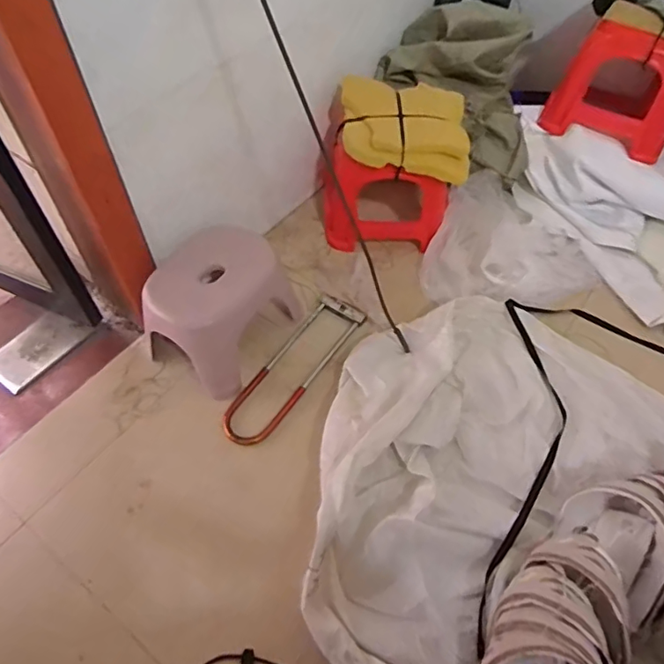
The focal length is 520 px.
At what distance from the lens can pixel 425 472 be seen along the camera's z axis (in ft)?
2.905

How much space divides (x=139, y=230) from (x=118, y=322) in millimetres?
250

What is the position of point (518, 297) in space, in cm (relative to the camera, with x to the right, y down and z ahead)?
(42.8, -8.0, 119.8)

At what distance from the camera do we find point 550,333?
1123 mm

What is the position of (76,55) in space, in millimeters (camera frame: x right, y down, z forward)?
(-380, -412, 774)

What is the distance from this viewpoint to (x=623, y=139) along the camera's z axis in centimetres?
131.1

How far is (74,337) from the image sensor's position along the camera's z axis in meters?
1.157

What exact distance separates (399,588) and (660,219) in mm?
1124

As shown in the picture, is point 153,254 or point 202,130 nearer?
point 202,130

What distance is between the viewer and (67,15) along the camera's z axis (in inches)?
28.94

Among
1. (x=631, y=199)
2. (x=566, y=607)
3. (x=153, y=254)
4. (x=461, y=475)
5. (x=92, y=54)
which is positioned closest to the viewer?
(x=566, y=607)

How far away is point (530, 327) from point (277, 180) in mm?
661

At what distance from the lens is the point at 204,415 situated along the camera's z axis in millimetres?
1023

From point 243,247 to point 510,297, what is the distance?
608 millimetres

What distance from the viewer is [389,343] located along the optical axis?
43.54 inches

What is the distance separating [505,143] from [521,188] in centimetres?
12.6

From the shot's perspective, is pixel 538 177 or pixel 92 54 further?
pixel 538 177

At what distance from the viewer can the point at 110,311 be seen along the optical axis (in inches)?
46.81

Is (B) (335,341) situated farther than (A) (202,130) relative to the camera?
Yes

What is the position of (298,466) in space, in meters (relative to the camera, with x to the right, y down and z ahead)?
(-0.062, 0.244, 0.947)

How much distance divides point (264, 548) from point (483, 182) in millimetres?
1056

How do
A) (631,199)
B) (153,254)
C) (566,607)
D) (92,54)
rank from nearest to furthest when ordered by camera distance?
(566,607)
(92,54)
(153,254)
(631,199)

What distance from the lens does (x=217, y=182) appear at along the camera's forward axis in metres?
1.118
